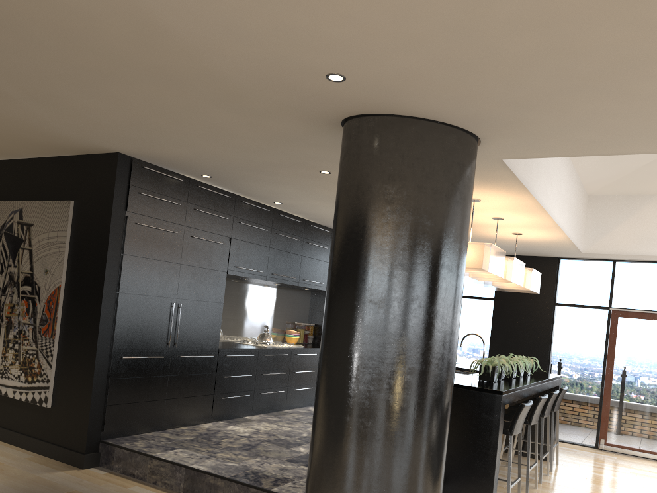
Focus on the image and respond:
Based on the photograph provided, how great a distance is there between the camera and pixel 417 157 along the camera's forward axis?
3.49m

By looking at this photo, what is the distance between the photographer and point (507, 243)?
7959 millimetres

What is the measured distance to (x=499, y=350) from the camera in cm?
898

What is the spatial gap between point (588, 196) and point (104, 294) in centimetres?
650

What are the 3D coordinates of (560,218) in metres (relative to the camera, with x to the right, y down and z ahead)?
(2.51, -0.30, 6.38)

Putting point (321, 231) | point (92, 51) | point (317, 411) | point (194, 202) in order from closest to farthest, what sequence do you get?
point (92, 51)
point (317, 411)
point (194, 202)
point (321, 231)

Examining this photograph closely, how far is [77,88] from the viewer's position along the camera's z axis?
12.0 feet

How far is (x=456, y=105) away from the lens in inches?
128

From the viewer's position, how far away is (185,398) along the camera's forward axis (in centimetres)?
585

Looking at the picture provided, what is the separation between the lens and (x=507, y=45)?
2.54 metres

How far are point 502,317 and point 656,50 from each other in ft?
23.0

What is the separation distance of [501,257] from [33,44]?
4.06m

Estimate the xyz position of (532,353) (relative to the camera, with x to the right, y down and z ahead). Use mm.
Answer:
(3092, 1614, 8735)

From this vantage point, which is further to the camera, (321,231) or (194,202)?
(321,231)

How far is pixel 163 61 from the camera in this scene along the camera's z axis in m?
3.11

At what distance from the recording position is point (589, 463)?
23.3 ft

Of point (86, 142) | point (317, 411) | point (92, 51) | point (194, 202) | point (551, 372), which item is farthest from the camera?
point (551, 372)

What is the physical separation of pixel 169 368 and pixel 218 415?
1005mm

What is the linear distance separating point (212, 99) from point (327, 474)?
2325 millimetres

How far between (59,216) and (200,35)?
3294 mm

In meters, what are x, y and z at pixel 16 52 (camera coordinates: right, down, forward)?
(-1.65, -1.02, 3.20)

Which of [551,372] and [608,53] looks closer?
[608,53]

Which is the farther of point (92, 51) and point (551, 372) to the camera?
point (551, 372)
